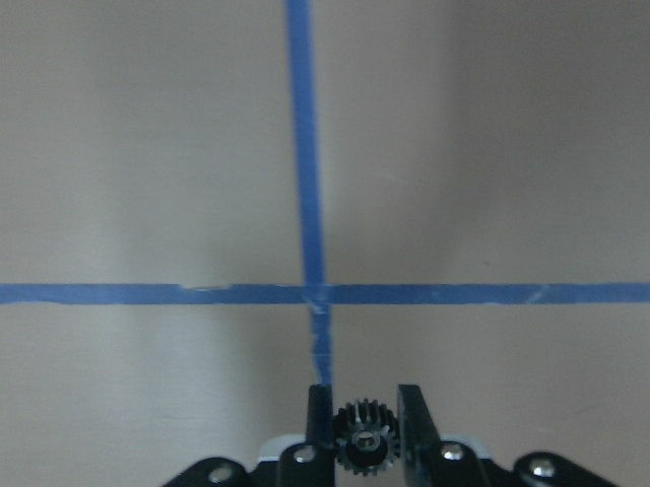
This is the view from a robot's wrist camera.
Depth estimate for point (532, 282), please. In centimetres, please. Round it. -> 22 centimetres
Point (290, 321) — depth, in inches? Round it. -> 9 inches
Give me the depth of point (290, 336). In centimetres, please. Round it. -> 23 centimetres
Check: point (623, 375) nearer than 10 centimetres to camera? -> no
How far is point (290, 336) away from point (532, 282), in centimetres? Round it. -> 12 centimetres
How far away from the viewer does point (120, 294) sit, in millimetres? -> 225 millimetres
